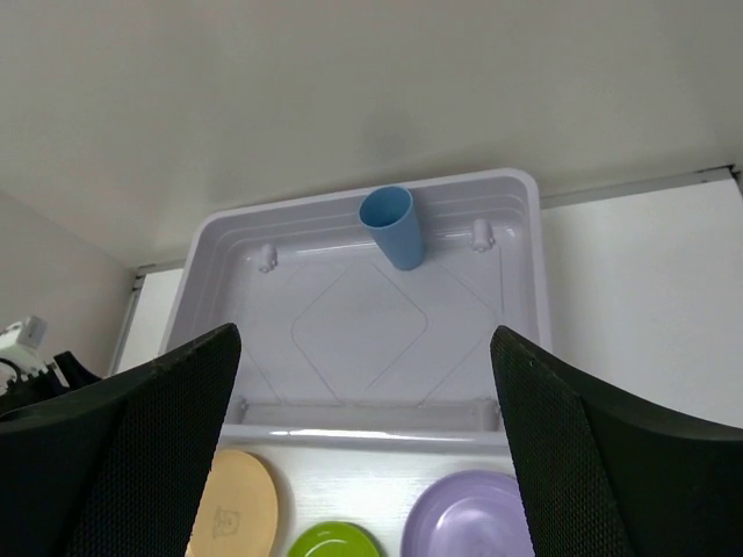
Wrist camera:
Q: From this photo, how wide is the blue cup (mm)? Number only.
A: 70
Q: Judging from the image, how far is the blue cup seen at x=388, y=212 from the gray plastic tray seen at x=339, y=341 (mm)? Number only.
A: 226
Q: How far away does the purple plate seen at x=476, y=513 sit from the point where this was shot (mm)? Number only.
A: 576
